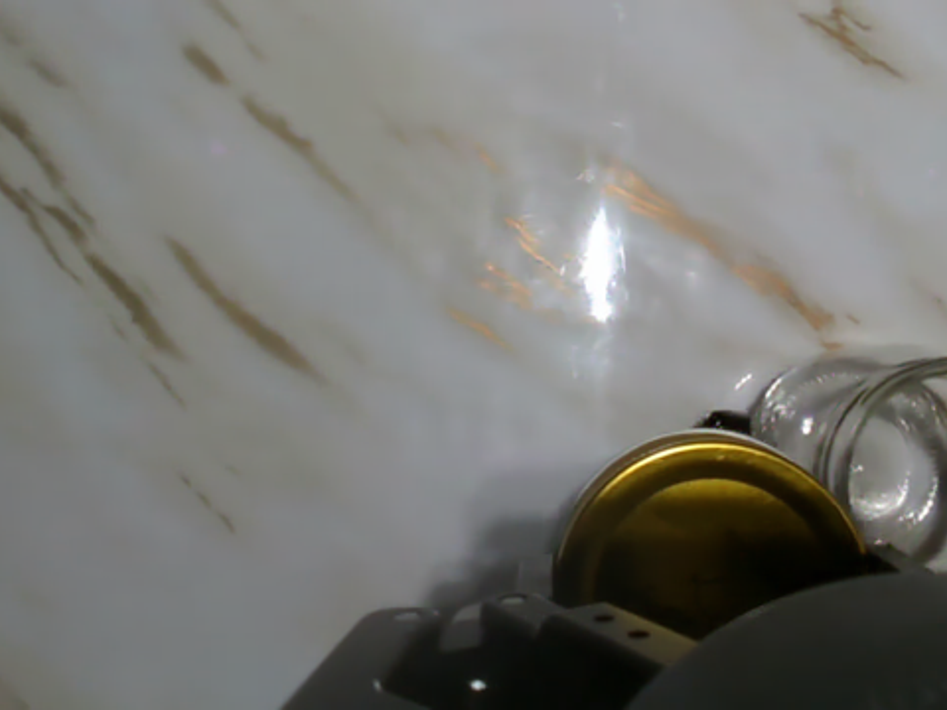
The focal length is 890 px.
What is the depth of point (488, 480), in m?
0.33
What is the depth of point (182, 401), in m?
0.33
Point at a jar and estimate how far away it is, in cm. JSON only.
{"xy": [934, 440], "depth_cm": 32.6}
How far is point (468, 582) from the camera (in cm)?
32.5
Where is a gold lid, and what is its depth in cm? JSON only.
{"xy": [707, 531], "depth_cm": 20.6}
